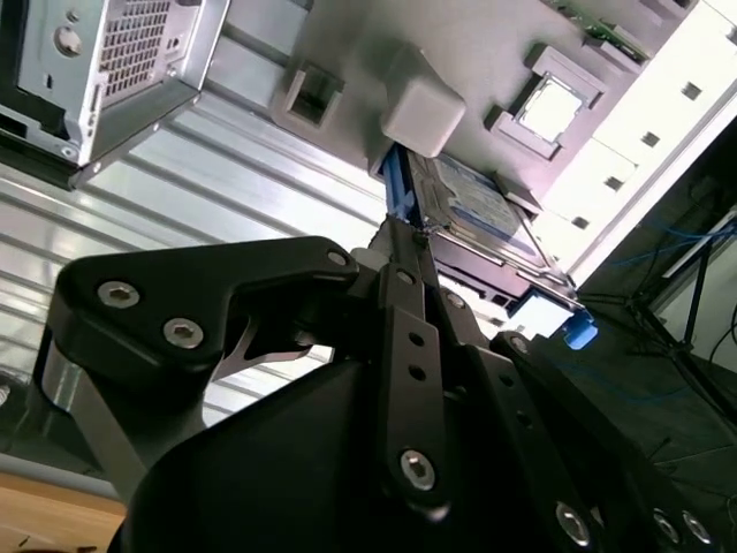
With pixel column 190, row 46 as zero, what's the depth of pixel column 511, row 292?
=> -6.4 cm
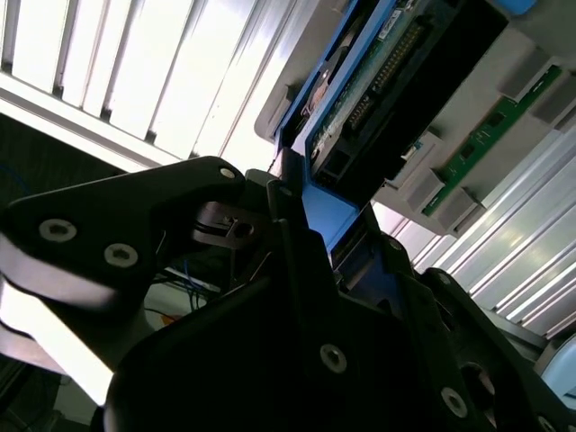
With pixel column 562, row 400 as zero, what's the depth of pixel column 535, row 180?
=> -9.1 cm
